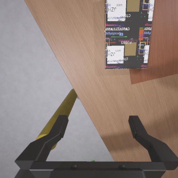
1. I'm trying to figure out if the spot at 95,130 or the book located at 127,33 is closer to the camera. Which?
the book located at 127,33
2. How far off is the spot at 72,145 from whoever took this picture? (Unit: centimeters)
approximately 134.1 cm
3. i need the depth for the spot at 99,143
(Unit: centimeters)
approximately 131.7 cm
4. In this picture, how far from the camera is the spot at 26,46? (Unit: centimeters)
approximately 102.4 cm
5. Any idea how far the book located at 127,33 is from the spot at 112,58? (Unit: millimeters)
approximately 90 mm
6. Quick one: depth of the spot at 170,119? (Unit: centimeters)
approximately 43.0 cm
